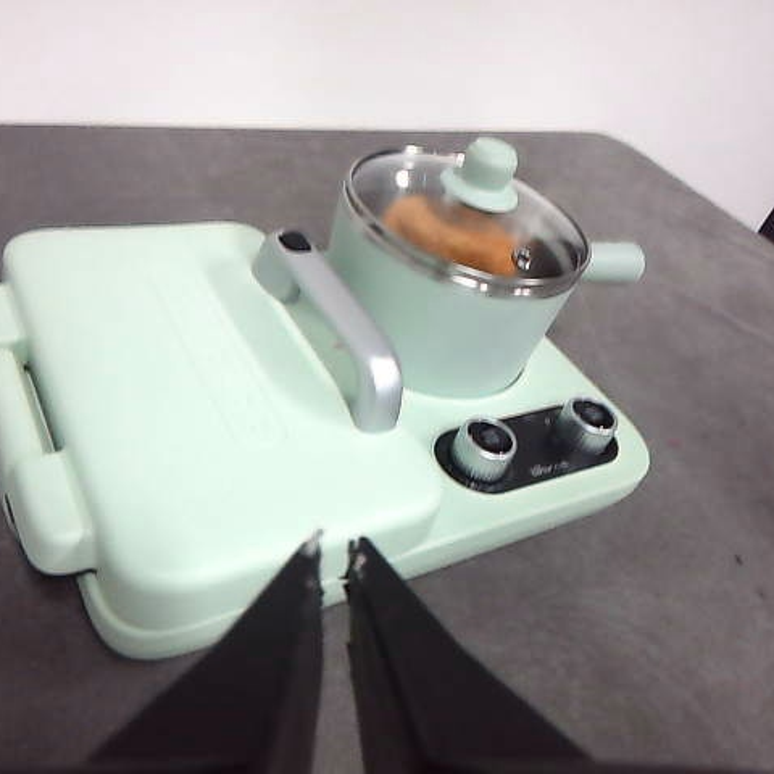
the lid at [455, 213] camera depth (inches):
17.4
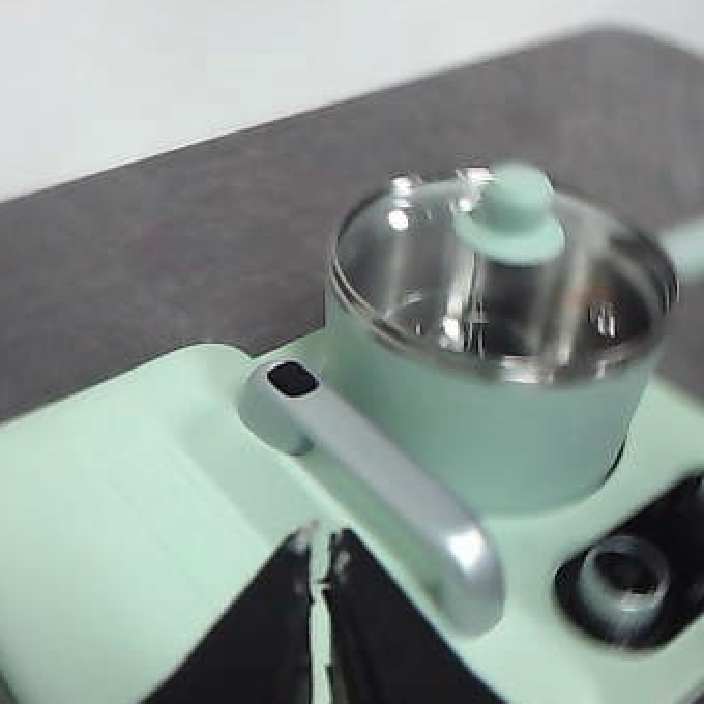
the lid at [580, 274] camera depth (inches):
18.7
